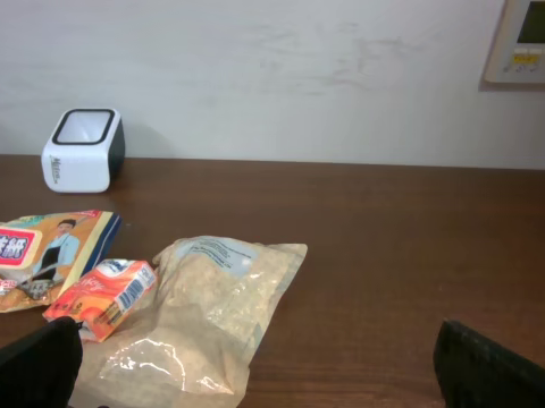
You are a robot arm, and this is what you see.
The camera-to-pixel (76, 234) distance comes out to 35 centimeters.
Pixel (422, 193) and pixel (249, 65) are 32 centimeters apart.
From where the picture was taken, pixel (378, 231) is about 45 centimeters away.
